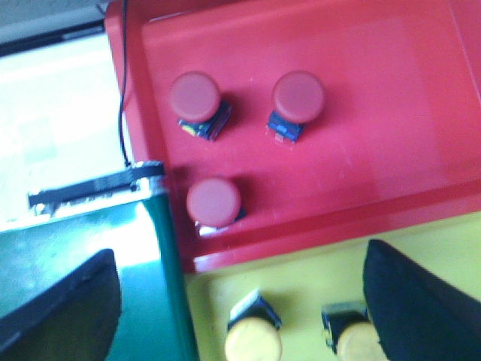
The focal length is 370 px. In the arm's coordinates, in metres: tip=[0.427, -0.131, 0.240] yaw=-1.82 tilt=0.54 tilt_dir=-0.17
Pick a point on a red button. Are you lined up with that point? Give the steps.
Red button: pixel (194, 90)
Where the gripper would land: (257, 252)
Gap right in the image ≈ -0.041 m
Gap up in the image ≈ 0.117 m
Image right, in the arm's axes = (cos(yaw), sin(yaw)) = (cos(-1.82), sin(-1.82)) = (-0.247, -0.969)
Image up, in the arm's axes = (-sin(yaw), cos(yaw)) = (0.969, -0.247)
Move = gap right × image right + gap up × image up = -0.041 × (-0.247, -0.969) + 0.117 × (0.969, -0.247) = (0.123, 0.011) m
Target = tip + move = (0.427, -0.131) + (0.123, 0.011) = (0.550, -0.120) m
Distance to move = √(0.123² + 0.011²) = 0.123 m
Lined up (within 0.02 m)? 0.123 ≥ 0.02, so no
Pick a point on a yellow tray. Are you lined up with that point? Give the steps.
Yellow tray: pixel (301, 281)
Where the gripper would land: (257, 252)
Gap right in the image ≈ 0.037 m
Gap up in the image ≈ -0.027 m
Image right, in the arm's axes = (cos(yaw), sin(yaw)) = (cos(-1.82), sin(-1.82)) = (-0.247, -0.969)
Image up, in the arm's axes = (-sin(yaw), cos(yaw)) = (0.969, -0.247)
Move = gap right × image right + gap up × image up = 0.037 × (-0.247, -0.969) + (-0.027) × (0.969, -0.247) = (-0.035, -0.029) m
Target = tip + move = (0.427, -0.131) + (-0.035, -0.029) = (0.392, -0.160) m
Distance to move = √((-0.035)² + (-0.029)²) = 0.045 m
Lined up (within 0.02 m)? 0.045 ≥ 0.02, so no
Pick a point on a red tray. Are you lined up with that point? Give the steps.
Red tray: pixel (388, 159)
Where the gripper would land: (257, 252)
Gap right in the image ≈ 0.119 m
Gap up in the image ≈ 0.078 m
Image right, in the arm's axes = (cos(yaw), sin(yaw)) = (cos(-1.82), sin(-1.82)) = (-0.247, -0.969)
Image up, in the arm's axes = (-sin(yaw), cos(yaw)) = (0.969, -0.247)
Move = gap right × image right + gap up × image up = 0.119 × (-0.247, -0.969) + 0.078 × (0.969, -0.247) = (0.046, -0.135) m
Target = tip + move = (0.427, -0.131) + (0.046, -0.135) = (0.473, -0.266) m
Distance to move = √(0.046² + (-0.135)²) = 0.143 m
Lined up (within 0.02 m)? 0.143 ≥ 0.02, so no
